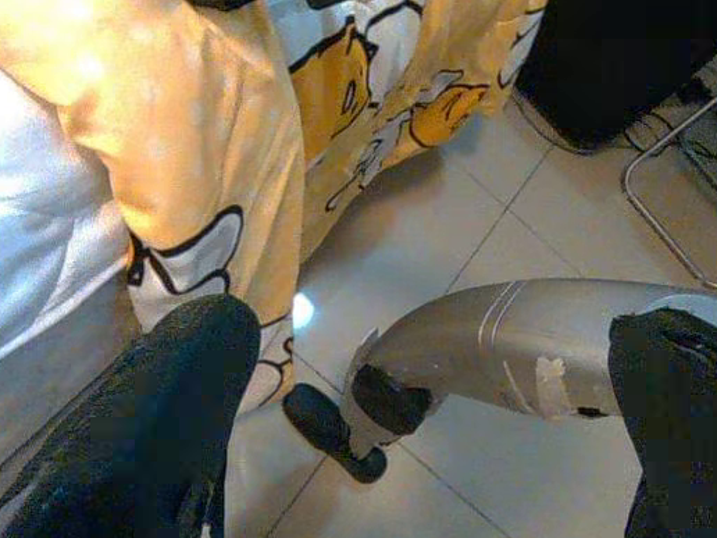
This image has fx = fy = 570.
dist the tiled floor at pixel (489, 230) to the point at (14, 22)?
0.912 m
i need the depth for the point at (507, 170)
1.149 m
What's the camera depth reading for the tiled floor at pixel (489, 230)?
1.069 m
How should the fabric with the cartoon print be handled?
Grip it gently, without snagging it.
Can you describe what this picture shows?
A curved silver-grey object with a worn surface is near two dark gripper fingers, above a pale tiled floor and beside yellow fabric with a cartoon print.
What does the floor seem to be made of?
Pale ceramic or stone tiles.
